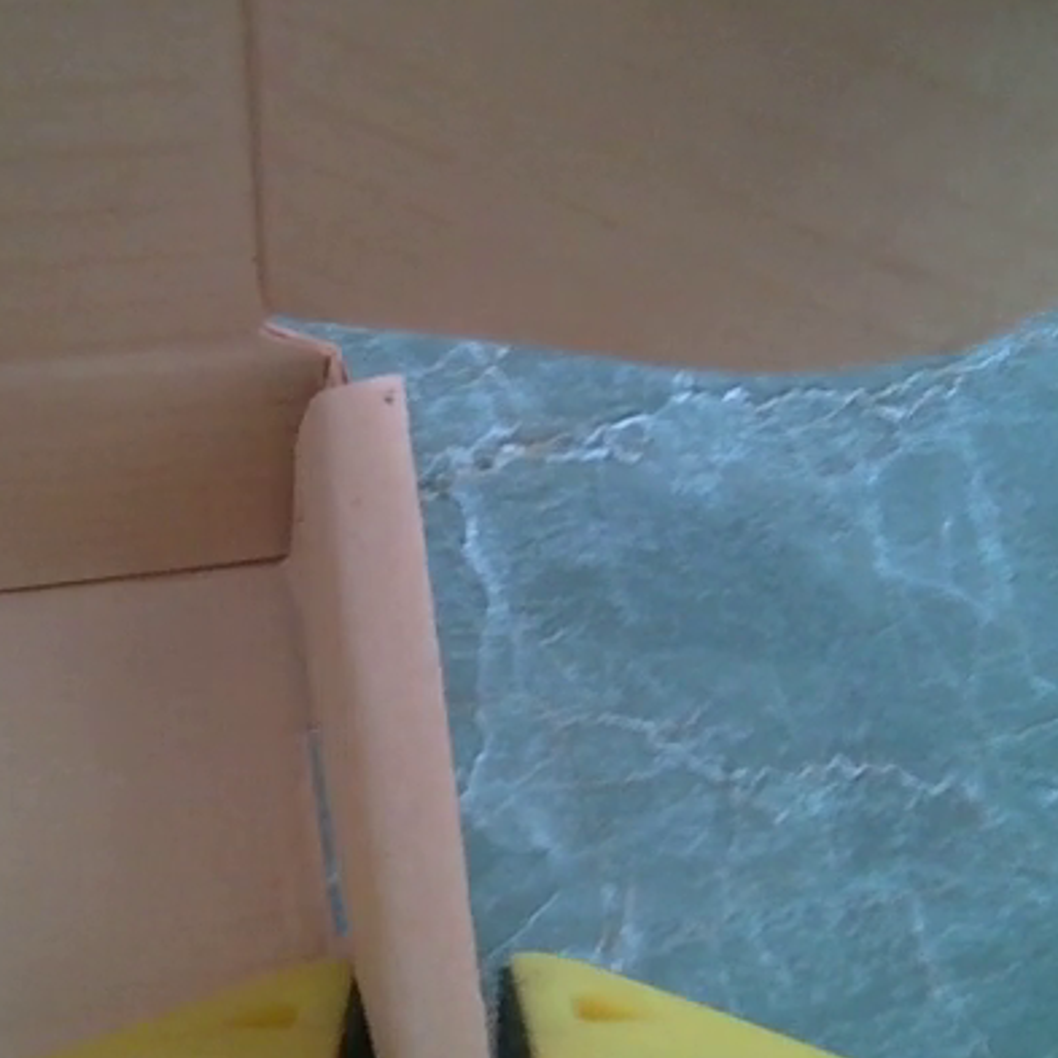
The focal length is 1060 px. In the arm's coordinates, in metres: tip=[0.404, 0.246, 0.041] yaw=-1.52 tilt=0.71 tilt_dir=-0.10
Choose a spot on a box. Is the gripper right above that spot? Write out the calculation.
Box: at (6, 668)
Going straight down, the gripper lands at: (443, 1000)
Error right in the image ≈ -0.043 m
Error up in the image ≈ 0.032 m
Image right, in the arm's axes = (cos(yaw), sin(yaw)) = (cos(-1.52), sin(-1.52)) = (0.051, -0.999)
Image up, in the arm's axes = (-sin(yaw), cos(yaw)) = (0.999, 0.051)
Move = error right · image right + error up · image up = -0.043 · (0.051, -0.999) + 0.032 · (0.999, 0.051) = (0.030, 0.045) m
Goal = tip + move = (0.404, 0.246) + (0.030, 0.045) = (0.434, 0.291) m
Length of the move = √(0.030² + 0.045²) = 0.054 m
Lined up (within 0.02 m)? 0.054 ≥ 0.02, so no
